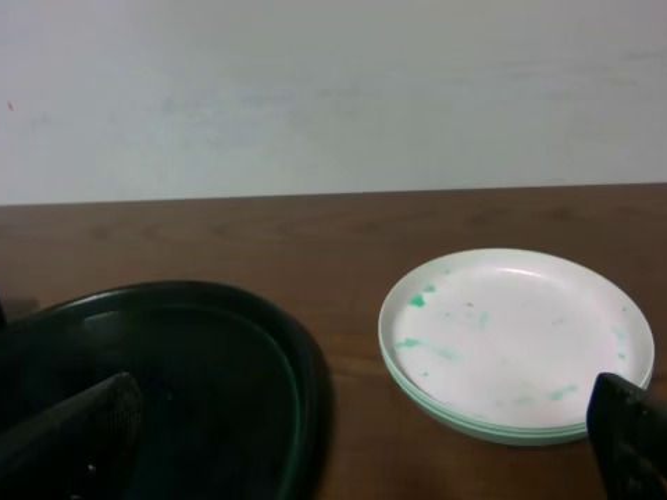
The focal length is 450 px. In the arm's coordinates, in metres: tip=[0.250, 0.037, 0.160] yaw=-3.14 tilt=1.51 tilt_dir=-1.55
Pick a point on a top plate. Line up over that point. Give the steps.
Top plate: pixel (516, 338)
Going straight down, the gripper lands: below the image
Offset right in the image ≈ 0.090 m
Offset up in the image ≈ 0.194 m
Image right, in the arm's axes = (cos(yaw), sin(yaw)) = (cos(-3.14), sin(-3.14)) = (-1.000, -0.002)
Image up, in the arm's axes = (-sin(yaw), cos(yaw)) = (0.002, -1.000)
Move = offset right * image right + offset up * image up = 0.090 * (-1.000, -0.002) + 0.194 * (0.002, -1.000) = (-0.090, -0.194) m
Goal = tip + move = (0.250, 0.037) + (-0.090, -0.194) = (0.160, -0.157) m
Distance to move = sqrt((-0.090)^2 + (-0.194)^2) = 0.214 m
Lined up before moving (within 0.02 m)? 0.214 >= 0.02, so no
